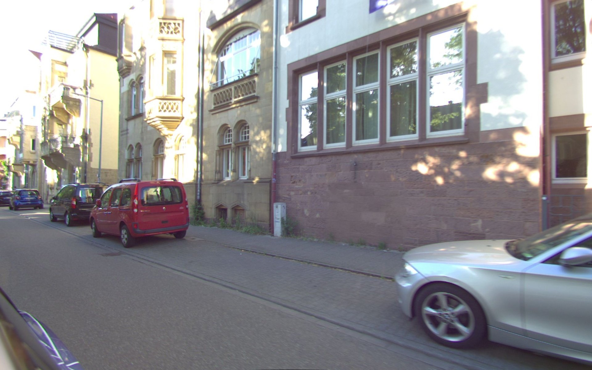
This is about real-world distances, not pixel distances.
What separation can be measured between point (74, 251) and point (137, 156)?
9814mm

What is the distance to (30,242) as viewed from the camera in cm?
923

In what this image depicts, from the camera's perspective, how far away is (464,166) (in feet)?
20.9

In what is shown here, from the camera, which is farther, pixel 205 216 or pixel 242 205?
pixel 205 216

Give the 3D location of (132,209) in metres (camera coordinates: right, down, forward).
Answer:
(-4.24, 0.66, 8.20)

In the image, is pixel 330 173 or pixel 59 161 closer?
pixel 330 173

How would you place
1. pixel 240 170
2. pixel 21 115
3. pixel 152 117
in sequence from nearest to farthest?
1. pixel 240 170
2. pixel 152 117
3. pixel 21 115

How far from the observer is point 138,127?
1639 cm

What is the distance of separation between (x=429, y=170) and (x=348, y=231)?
8.66 feet

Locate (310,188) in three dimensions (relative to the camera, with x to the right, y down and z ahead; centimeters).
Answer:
(55, 13, 899)

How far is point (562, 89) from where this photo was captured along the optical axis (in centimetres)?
665

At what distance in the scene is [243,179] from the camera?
11.3 meters

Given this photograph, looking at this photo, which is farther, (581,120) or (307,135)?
(307,135)

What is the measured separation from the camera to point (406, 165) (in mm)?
7144

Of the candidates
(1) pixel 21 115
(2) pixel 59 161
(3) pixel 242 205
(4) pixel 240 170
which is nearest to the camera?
(3) pixel 242 205

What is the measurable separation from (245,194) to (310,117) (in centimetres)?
339

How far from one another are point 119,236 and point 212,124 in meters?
5.49

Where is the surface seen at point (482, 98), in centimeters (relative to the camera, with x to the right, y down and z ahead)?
(385, -167, 620)

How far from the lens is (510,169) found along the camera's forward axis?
5870 mm

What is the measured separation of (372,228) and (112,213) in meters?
7.31

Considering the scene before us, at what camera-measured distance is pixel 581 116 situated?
21.2ft

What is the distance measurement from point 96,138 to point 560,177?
26.6 meters

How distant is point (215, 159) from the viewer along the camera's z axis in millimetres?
12200
